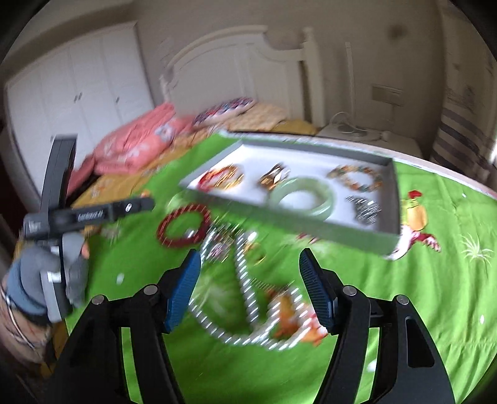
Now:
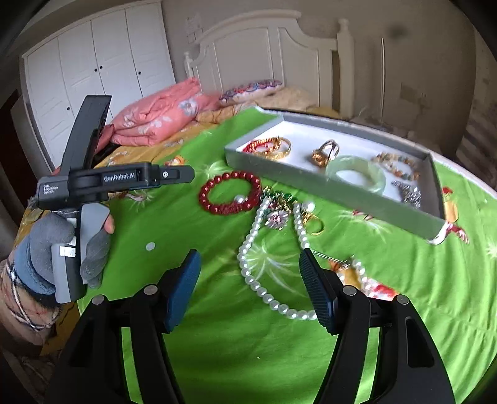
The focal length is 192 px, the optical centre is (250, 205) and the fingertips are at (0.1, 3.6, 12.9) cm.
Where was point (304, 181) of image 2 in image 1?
[252, 209]
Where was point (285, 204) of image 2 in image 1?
[228, 236]
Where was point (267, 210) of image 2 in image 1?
[212, 243]
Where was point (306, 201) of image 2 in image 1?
[248, 231]
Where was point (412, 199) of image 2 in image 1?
[366, 214]
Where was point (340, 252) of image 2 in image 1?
[278, 279]
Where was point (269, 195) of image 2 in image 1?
[216, 227]
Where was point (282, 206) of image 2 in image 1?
[225, 238]
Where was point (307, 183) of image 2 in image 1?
[255, 211]
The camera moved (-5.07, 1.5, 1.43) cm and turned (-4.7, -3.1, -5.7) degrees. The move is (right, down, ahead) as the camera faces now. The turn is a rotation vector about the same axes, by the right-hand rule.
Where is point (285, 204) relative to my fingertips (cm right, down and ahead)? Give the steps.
Same point in image 1: (228, 236)
Lens distortion: small
Corrected for the turn = (228, 236) rotated by (4.7, 3.1, 5.7) degrees = (236, 218)
Parallax in x = 236 - 285 = -49 px
Pixels from centre = 236 - 250 = -14 px
Depth = (focal length * move right - pixels from centre * move ahead) / parallax = (192 * (-5.07) - (-14) * 1.43) / (-49) = (-973.44 - (-20.02)) / (-49) = -953.42 / (-49) = 19.5 cm
Right of the camera = (x - centre x) * depth / focal length = (285 - 250) * 19.5 / 192 = 3.6 cm
Down from the camera = (y - centre y) * depth / focal length = (204 - 205) * 19.5 / 192 = -0.1 cm
From the fingertips = (right, down, depth) - fingertips = (3.6, -0.1, 19.5) - (0.1, 3.6, 12.9) = (3.5, -3.7, 6.6) cm
Between the fingers? no
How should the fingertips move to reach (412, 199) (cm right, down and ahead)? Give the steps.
Same point in image 1: (366, 214)
Lens distortion: too large to triangulate
Depth ≈ 16.7 cm
Right of the camera ≈ 19.1 cm
Down from the camera ≈ -0.7 cm
From the fingertips = (right, down, depth) - fingertips = (19.1, -0.7, 16.7) - (0.1, 3.6, 12.9) = (19.0, -4.3, 3.8) cm
Between the fingers? no
